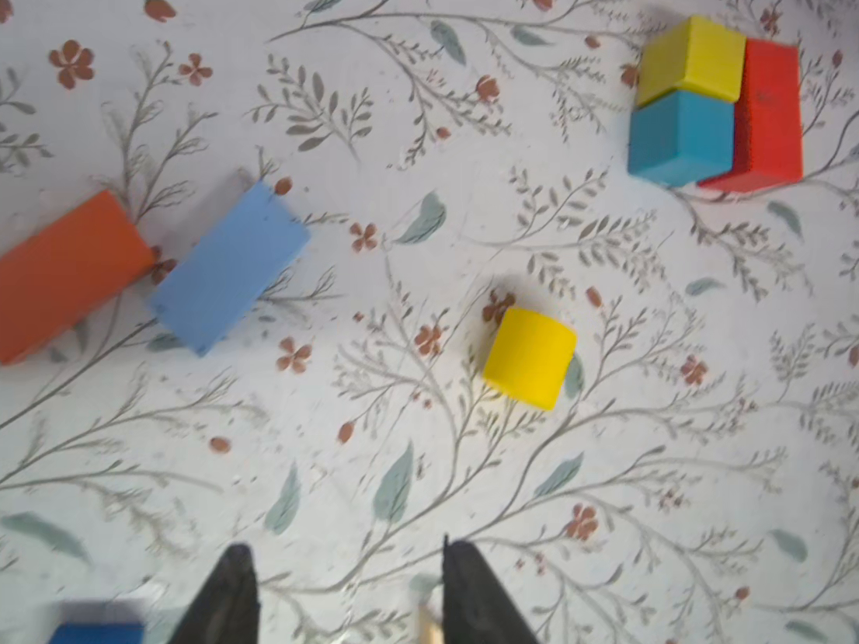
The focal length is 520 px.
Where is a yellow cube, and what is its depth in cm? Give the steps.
Position in the image: (697, 54)
Opposite edges: (688, 20), (692, 91)
Apparent span = √((692 − 688)² + (91 − 20)²) = 71 px
Real span ≈ 3.1 cm
Distance from the camera = focal length × real span ÷ apparent span = 520 × 3.1 ÷ 71 = 22.7 cm
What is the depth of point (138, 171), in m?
0.205
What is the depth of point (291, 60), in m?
0.221
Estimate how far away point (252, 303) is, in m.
0.197
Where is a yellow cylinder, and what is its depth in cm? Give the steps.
Position in the image: (531, 352)
Opposite edges: (515, 398), (545, 316)
Apparent span = √((545 − 515)² + (398 − 316)²) = 87 px
Real span ≈ 3.2 cm
Distance from the camera = focal length × real span ÷ apparent span = 520 × 3.2 ÷ 87 = 19.1 cm
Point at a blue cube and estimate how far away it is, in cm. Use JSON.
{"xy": [681, 145], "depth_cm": 22.5}
